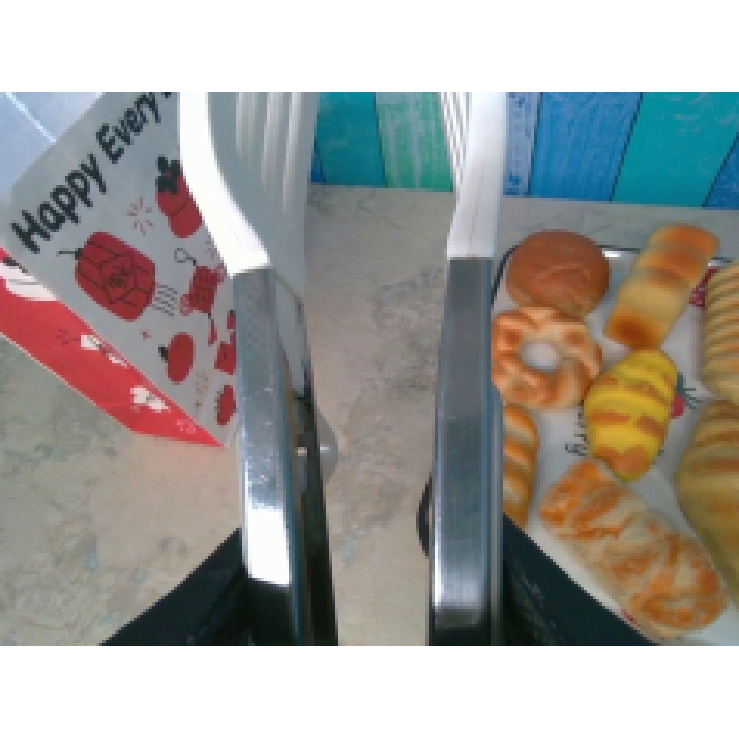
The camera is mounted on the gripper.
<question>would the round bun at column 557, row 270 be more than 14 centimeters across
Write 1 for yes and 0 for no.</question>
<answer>0</answer>
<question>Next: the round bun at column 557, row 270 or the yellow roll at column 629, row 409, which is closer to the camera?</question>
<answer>the yellow roll</answer>
